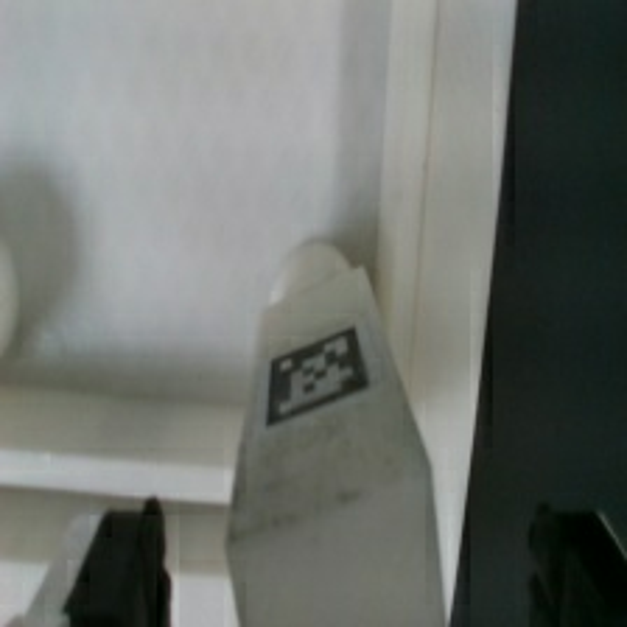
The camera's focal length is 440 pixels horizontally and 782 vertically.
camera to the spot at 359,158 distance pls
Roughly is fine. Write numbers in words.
Fourteen centimetres.
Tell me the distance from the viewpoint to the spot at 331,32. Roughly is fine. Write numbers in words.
Fourteen centimetres.
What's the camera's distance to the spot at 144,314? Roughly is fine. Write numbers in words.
Fifteen centimetres.
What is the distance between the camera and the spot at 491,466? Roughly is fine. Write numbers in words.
Seventeen centimetres.
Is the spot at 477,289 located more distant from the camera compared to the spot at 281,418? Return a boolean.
True
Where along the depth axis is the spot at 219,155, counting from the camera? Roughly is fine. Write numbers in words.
Fourteen centimetres.
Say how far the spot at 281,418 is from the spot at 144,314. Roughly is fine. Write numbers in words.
Eight centimetres.
